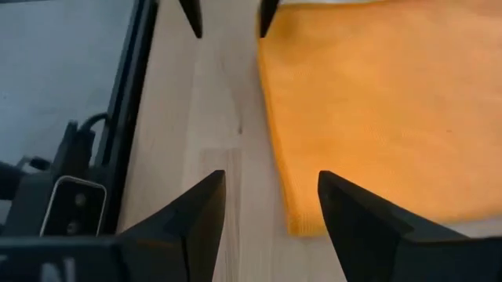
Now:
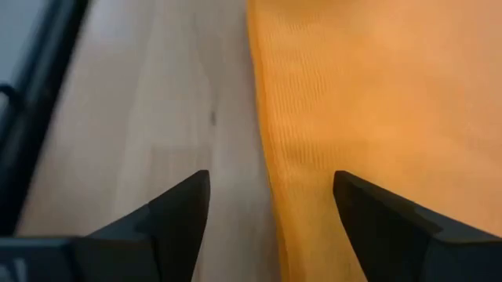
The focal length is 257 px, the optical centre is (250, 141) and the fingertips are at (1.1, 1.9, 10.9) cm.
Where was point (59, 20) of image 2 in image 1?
[132, 65]
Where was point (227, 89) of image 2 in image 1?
[248, 110]
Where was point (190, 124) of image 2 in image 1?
[225, 134]
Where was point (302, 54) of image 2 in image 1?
[296, 84]
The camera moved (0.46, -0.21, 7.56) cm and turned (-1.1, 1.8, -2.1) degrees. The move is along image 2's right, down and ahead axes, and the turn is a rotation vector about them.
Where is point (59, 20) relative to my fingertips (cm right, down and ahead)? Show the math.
In image 1: (132, 65)
Lens distortion: small
With the camera's turn undone = (132, 65) rotated by (1.1, -1.8, 2.1) degrees = (124, 54)
Parallax in x = 124 - 59 = 65 px
Pixels from centre = 124 - 250 = -126 px
Depth = (focal length * move right - pixels from centre * move ahead) / parallax = (257 * 0.46 - (-126) * 7.56) / 65 = (118.22 - (-952.56)) / 65 = 1070.78 / 65 = 16.5 cm
Right of the camera ≈ -12.5 cm
Down from the camera ≈ -7.9 cm
Offset = (right, down, depth) - fingertips = (-12.5, -7.9, 16.5) - (1.1, 1.9, 10.9) = (-13.6, -9.8, 5.6) cm
If I closed now, would that point be between the fingertips? no
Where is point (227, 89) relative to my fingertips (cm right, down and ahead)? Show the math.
In image 1: (248, 110)
Lens distortion: small
With the camera's turn undone = (248, 110) rotated by (1.1, -1.8, 2.1) degrees = (241, 105)
Parallax in y = 105 - 89 = 16 px
Pixels from centre = 105 - 141 = -36 px
Depth = (focal length * move down - pixels from centre * move ahead) / parallax = (257 * (-0.21) - (-36) * 7.56) / 16 = (-53.97 - (-272.16)) / 16 = 218.19 / 16 = 13.6 cm
Right of the camera = (x - centre x) * depth / focal length = (227 - 250) * 13.6 / 257 = -1.2 cm
Down from the camera = (y - centre y) * depth / focal length = (89 - 141) * 13.6 / 257 = -2.8 cm
Offset = (right, down, depth) - fingertips = (-1.2, -2.8, 13.6) - (1.1, 1.9, 10.9) = (-2.3, -4.7, 2.7) cm
If I closed now, would that point be between the fingertips? no
